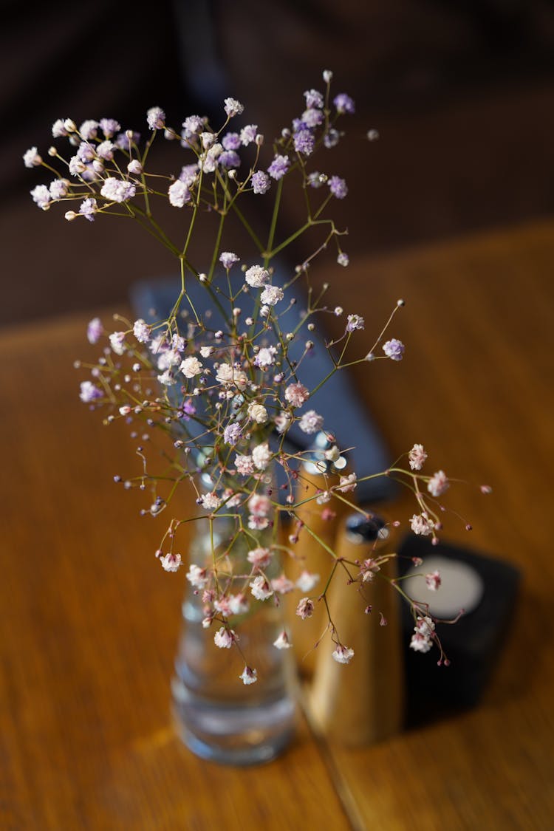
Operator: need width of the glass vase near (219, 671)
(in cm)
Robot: 6.2 cm.
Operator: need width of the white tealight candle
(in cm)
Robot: 4.3 cm.
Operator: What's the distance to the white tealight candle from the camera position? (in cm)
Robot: 80.0 cm.
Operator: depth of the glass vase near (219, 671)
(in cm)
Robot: 73.3 cm.
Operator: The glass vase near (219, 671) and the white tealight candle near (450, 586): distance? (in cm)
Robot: 14.6 cm.
